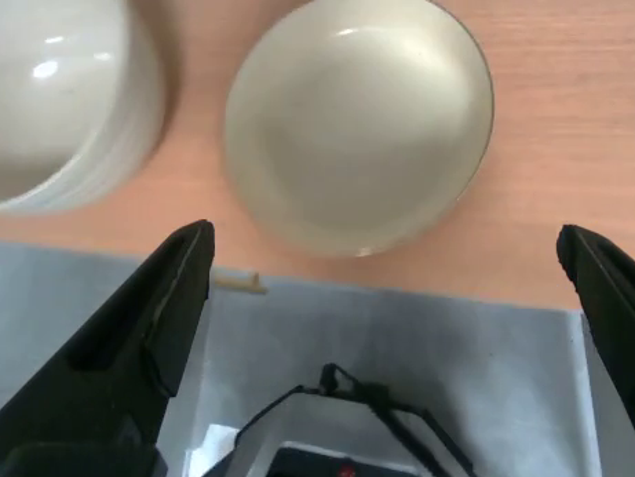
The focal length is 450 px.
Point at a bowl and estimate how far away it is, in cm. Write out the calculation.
Location: (360, 124)
Endpoints: (225, 128), (491, 128)
Size in pixels = 491 - 225 = 266 px
True size: about 15.8 cm
Distance from the camera = focal length * true size / size in pixels = 450 * 15.8 / 266 = 26.7 cm
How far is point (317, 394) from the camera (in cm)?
79.1
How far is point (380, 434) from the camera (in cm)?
75.2
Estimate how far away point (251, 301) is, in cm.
106.6
